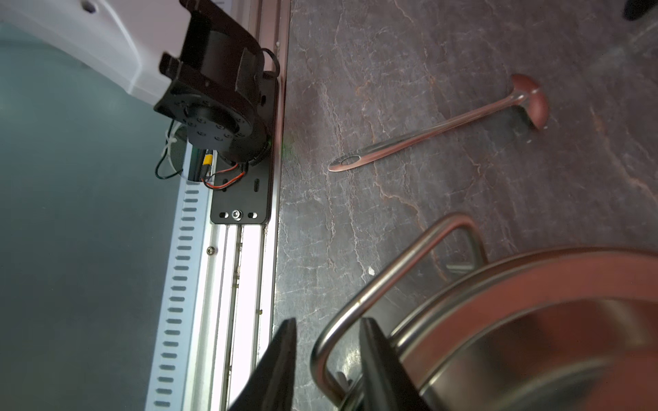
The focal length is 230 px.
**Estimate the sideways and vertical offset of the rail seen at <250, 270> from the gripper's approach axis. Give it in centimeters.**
left 9.0 centimeters, then down 10.1 centimeters

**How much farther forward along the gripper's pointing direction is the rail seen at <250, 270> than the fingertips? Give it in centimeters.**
14.6 centimeters

